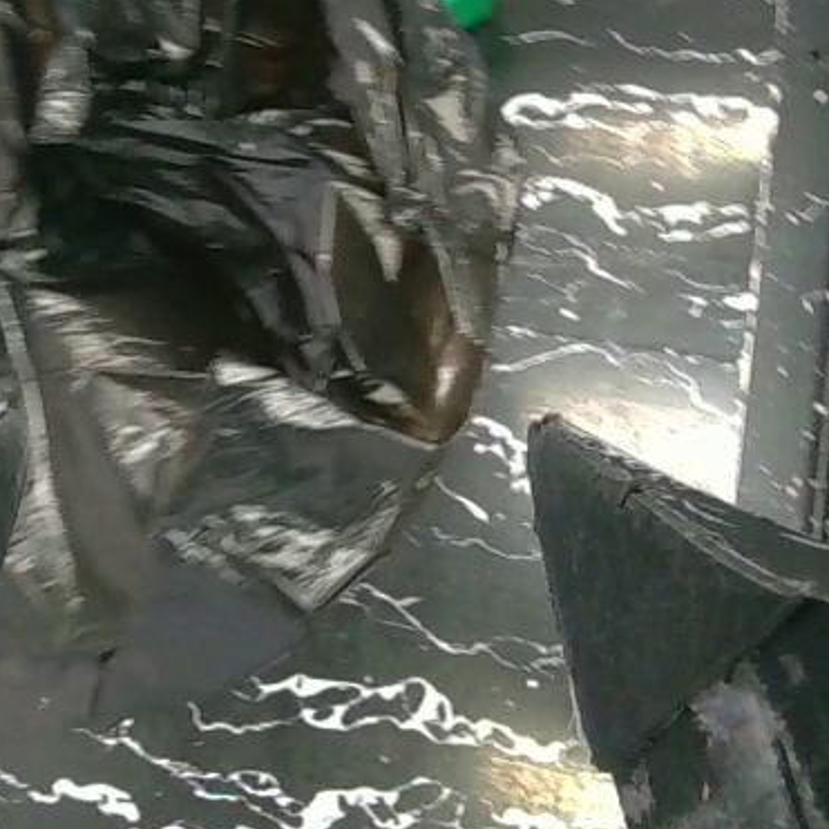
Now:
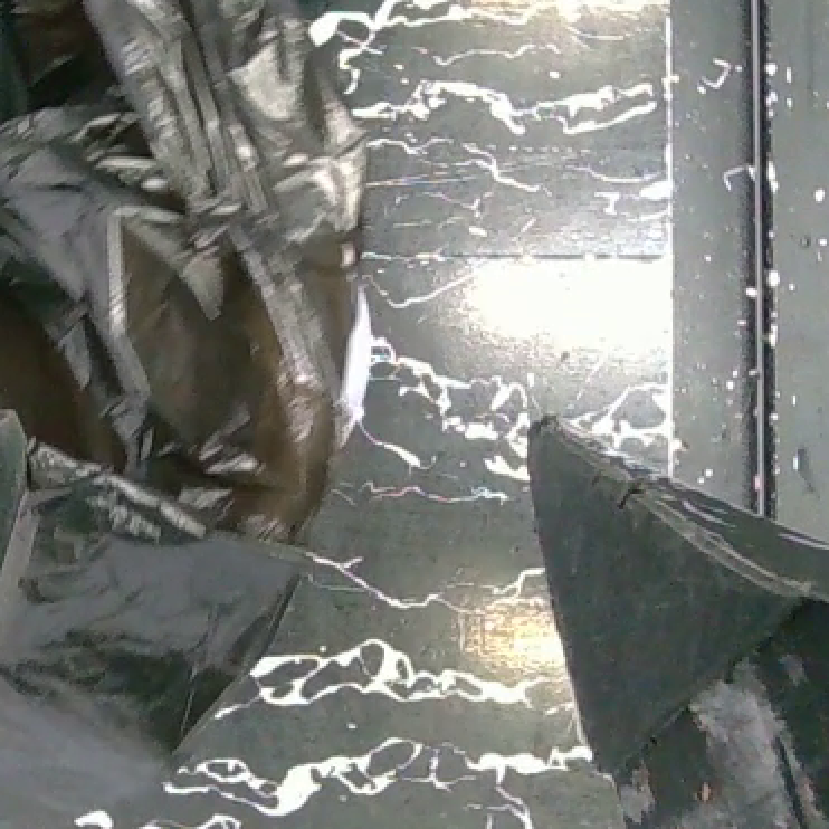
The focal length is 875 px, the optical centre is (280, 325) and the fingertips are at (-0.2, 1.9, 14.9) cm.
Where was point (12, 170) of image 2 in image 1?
[249, 147]
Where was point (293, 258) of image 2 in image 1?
[463, 242]
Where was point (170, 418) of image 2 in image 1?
[348, 350]
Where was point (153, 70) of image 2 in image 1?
[374, 84]
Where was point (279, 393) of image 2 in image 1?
[429, 351]
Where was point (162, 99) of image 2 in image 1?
[379, 105]
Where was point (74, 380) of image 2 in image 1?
[259, 322]
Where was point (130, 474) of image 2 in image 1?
[311, 385]
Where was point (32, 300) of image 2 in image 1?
[227, 262]
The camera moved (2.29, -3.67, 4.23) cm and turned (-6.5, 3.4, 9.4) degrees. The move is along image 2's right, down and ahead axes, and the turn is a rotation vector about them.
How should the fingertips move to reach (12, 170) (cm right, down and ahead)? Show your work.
Same point in image 1: (249, 147)
Lens distortion: small
With the camera's turn undone = (249, 147) rotated by (6.5, -3.4, -9.4) degrees = (157, 52)
Parallax in x = 157 - 12 = 145 px
Pixels from centre = 157 - 280 = -123 px
Depth = (focal length * move right - pixels from centre * move ahead) / parallax = (875 * 2.29 - (-123) * 4.23) / 145 = (2003.75 - (-520.29)) / 145 = 2524.04 / 145 = 17.4 cm
Right of the camera = (x - centre x) * depth / focal length = (12 - 280) * 17.4 / 875 = -5.3 cm
Down from the camera = (y - centre y) * depth / focal length = (170 - 325) * 17.4 / 875 = -3.1 cm
From the fingertips = (right, down, depth) - fingertips = (-5.3, -3.1, 17.4) - (-0.2, 1.9, 14.9) = (-5.1, -5.0, 2.5) cm
Would the fingertips close on that exact spot? no
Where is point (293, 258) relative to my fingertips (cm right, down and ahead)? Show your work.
Same point in image 1: (463, 242)
Lens distortion: small
With the camera's turn undone = (463, 242) rotated by (6.5, -3.4, -9.4) degrees = (388, 117)
Parallax in y = 117 - 258 = -141 px
Pixels from centre = 117 - 325 = -208 px
Depth = (focal length * move down - pixels from centre * move ahead) / parallax = (875 * (-3.67) - (-208) * 4.23) / (-141) = (-3211.25 - (-879.84)) / (-141) = -2331.41 / (-141) = 16.5 cm
Right of the camera = (x - centre x) * depth / focal length = (293 - 280) * 16.5 / 875 = 0.2 cm
Down from the camera = (y - centre y) * depth / focal length = (258 - 325) * 16.5 / 875 = -1.3 cm
From the fingertips = (right, down, depth) - fingertips = (0.2, -1.3, 16.5) - (-0.2, 1.9, 14.9) = (0.4, -3.2, 1.6) cm
Would the fingertips close on that exact spot? no
